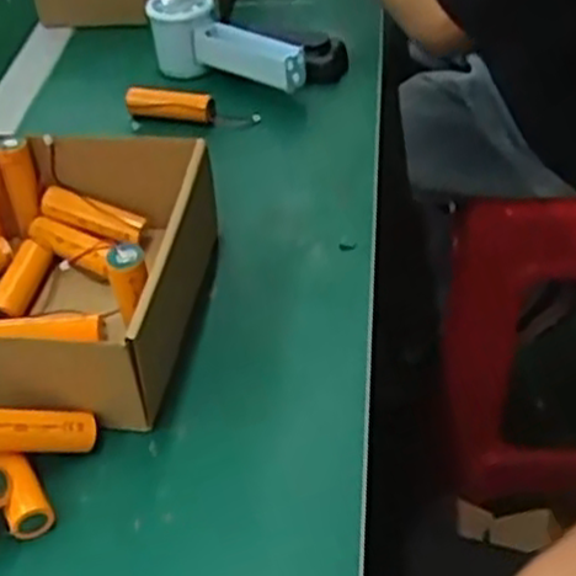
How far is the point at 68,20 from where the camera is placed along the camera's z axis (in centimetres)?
87.9

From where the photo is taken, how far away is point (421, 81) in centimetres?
96.3

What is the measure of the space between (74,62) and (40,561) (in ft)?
1.867

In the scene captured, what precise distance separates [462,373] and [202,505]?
23.57 inches

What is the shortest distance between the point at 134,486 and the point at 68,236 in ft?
0.671

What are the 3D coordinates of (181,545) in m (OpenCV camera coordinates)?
(-0.054, 0.130, 0.441)

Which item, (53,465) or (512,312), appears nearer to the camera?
(53,465)

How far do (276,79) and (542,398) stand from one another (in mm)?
906

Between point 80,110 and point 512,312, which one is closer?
point 80,110

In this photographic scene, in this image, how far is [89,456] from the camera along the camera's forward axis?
18.68 inches

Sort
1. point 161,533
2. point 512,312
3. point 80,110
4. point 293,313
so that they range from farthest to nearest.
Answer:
point 512,312
point 80,110
point 293,313
point 161,533

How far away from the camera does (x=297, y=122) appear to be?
2.381 feet

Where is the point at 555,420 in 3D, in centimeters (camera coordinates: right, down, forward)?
(43.9, 21.8, 146.6)

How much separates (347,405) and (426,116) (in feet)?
1.796

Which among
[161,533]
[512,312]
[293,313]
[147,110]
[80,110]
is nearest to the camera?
[161,533]

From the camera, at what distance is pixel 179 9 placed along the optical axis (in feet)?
2.493

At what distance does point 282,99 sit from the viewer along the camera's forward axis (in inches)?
29.24

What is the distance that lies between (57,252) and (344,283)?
19.3cm

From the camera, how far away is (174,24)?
758 millimetres

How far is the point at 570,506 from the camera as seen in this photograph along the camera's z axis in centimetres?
118.5

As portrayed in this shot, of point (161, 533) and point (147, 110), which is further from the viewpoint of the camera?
point (147, 110)

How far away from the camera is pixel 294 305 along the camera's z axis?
1.825 ft

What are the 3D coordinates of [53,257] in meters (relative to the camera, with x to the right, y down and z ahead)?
(-0.158, -0.020, 0.598)
